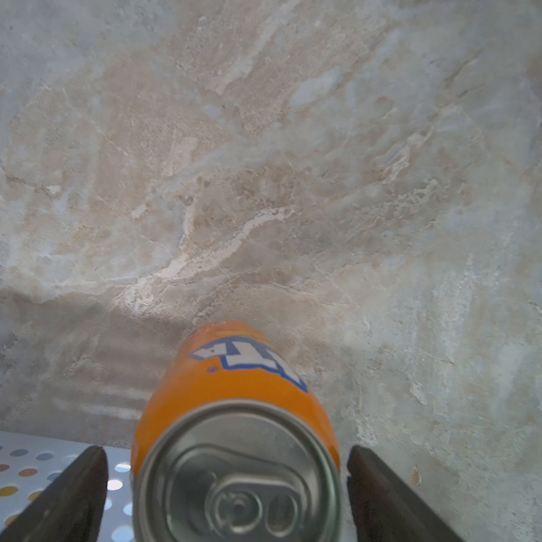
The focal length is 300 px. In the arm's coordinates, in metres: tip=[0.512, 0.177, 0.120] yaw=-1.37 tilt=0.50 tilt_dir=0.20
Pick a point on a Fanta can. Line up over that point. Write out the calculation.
Fanta can: pixel (235, 452)
Where the gripper would land: (228, 461)
Offset right in the picture ≈ 0.002 m
Offset up in the picture ≈ 0.010 m
Picture right, in the arm's axes = (cos(yaw), sin(yaw)) = (cos(-1.37), sin(-1.37)) = (0.199, -0.980)
Picture up, in the arm's axes = (-sin(yaw), cos(yaw)) = (0.980, 0.199)
Move = offset right · picture right + offset up · picture up = 0.002 · (0.199, -0.980) + 0.010 · (0.980, 0.199) = (0.010, 0.000) m
New position = tip + move = (0.512, 0.177) + (0.010, 0.000) = (0.522, 0.177) m
Distance to move = √(0.010² + 0.000²) = 0.010 m
Lined up before moving (within 0.02 m)? 0.010 < 0.02, so yes
